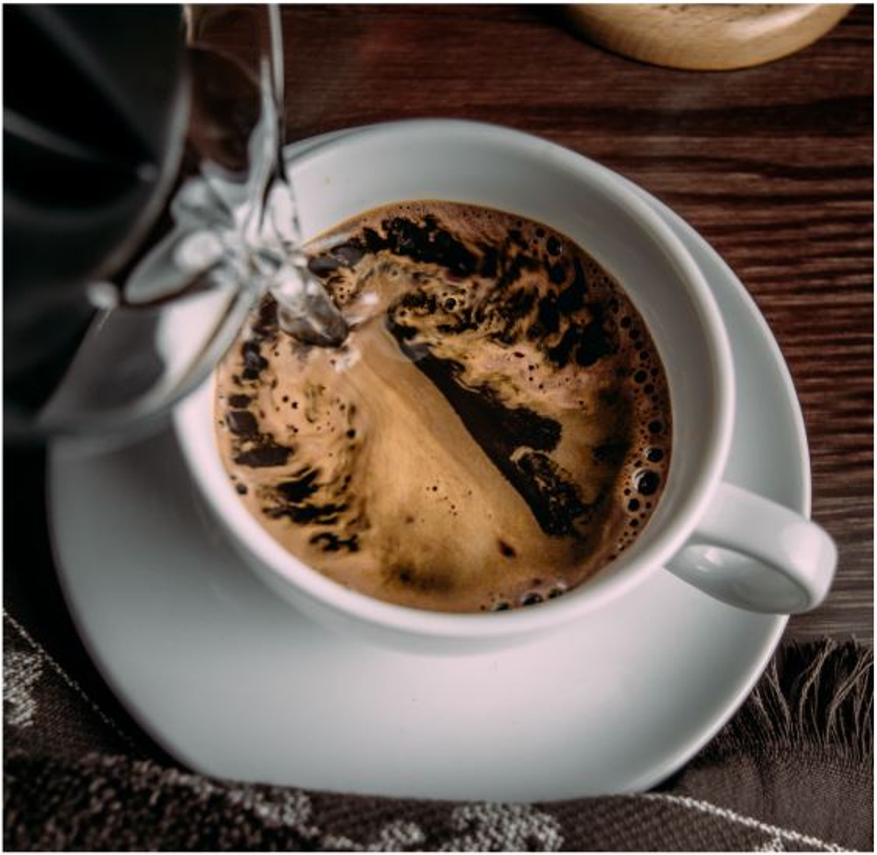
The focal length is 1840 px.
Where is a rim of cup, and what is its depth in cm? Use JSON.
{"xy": [592, 587], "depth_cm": 30.9}
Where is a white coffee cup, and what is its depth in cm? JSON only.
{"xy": [685, 345], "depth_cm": 33.4}
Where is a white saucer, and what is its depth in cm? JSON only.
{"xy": [394, 699], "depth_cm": 34.3}
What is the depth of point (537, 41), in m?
0.397
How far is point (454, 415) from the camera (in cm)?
36.0
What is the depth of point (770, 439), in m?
0.360
